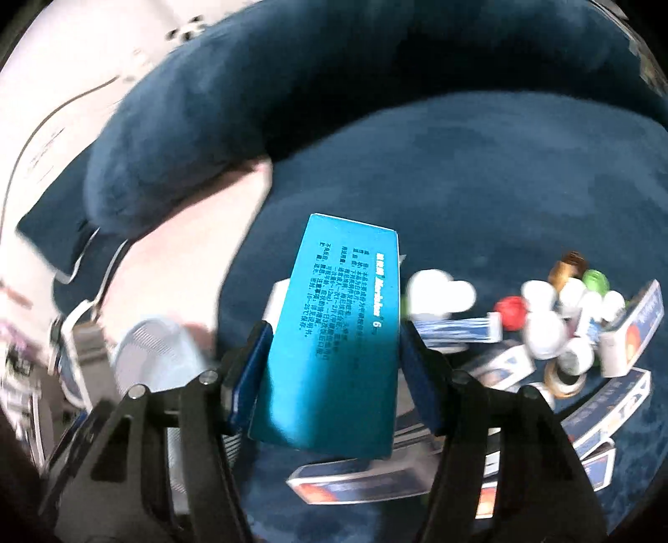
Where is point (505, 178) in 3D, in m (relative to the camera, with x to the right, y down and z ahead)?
(0.218, -0.111, 0.251)

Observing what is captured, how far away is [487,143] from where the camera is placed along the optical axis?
28.0cm

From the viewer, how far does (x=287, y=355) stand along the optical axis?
3.84 inches

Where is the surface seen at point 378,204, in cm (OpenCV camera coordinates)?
(6.1, -7.9, 31.0)

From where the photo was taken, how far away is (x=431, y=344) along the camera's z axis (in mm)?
190

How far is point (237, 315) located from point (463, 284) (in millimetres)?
261

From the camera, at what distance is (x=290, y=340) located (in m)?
0.102

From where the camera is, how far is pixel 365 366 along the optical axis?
97mm

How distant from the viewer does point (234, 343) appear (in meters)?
0.294

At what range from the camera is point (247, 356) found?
85mm

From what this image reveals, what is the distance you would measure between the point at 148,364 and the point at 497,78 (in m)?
0.760

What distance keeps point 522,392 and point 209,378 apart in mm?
105

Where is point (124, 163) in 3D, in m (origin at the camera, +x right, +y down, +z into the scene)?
(-0.464, -0.234, 0.404)

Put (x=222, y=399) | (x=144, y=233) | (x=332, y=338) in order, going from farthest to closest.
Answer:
(x=144, y=233), (x=332, y=338), (x=222, y=399)

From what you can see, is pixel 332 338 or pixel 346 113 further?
pixel 346 113

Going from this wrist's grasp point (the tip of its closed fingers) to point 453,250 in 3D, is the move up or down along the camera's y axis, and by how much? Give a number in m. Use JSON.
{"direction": "up", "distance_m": 0.054}

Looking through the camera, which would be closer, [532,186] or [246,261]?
[532,186]

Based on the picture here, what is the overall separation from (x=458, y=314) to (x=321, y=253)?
0.482ft

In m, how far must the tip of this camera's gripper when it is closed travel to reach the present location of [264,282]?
0.207

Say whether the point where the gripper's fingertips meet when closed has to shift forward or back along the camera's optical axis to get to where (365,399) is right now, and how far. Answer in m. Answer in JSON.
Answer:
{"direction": "back", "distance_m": 0.041}

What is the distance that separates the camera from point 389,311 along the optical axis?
115mm

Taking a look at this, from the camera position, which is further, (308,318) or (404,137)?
(404,137)

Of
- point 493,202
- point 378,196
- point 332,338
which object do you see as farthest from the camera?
point 378,196

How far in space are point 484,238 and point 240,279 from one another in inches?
11.98

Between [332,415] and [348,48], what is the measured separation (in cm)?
41.3

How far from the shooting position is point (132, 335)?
27.9 cm

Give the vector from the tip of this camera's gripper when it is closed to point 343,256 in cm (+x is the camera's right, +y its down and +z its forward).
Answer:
(0.6, -4.2, 0.4)
